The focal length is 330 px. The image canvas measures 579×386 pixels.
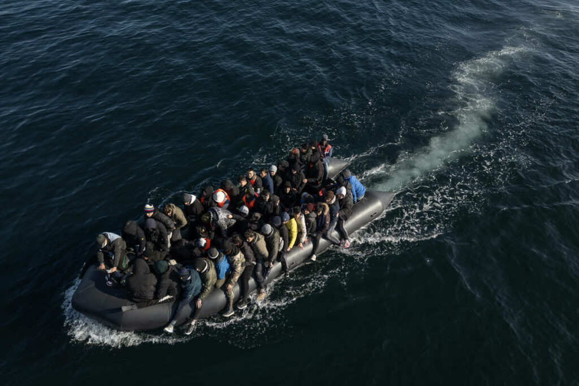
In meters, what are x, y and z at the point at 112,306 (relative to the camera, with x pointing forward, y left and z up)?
(10.38, 5.64, -3.60)

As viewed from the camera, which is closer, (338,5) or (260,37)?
(260,37)

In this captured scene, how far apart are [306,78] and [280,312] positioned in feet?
54.7

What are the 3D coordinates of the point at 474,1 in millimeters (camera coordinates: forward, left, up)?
(33438, -18977, 19585)

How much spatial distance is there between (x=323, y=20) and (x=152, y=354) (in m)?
29.1

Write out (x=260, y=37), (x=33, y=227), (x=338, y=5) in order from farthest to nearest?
1. (x=338, y=5)
2. (x=260, y=37)
3. (x=33, y=227)

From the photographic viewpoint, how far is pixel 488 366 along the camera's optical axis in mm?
10250

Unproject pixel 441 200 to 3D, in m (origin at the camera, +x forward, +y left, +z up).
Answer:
(15.42, -7.20, -0.37)

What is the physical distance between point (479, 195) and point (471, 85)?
1063 centimetres

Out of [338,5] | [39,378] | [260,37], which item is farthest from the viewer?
[338,5]

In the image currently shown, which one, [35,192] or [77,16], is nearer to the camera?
[35,192]

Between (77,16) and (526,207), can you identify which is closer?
(526,207)

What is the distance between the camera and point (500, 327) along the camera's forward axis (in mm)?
11156

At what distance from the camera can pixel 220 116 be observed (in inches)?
782

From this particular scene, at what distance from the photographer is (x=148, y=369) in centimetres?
1029

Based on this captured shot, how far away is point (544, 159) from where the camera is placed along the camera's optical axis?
56.3ft

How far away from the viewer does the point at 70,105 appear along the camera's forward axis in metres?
20.3

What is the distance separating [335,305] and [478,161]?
447 inches

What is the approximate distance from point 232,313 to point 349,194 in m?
6.23

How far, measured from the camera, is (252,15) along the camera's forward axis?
29.7 metres

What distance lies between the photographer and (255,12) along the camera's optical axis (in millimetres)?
30156

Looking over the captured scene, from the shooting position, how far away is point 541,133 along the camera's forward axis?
18562mm

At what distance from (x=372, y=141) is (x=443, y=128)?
4.42 m
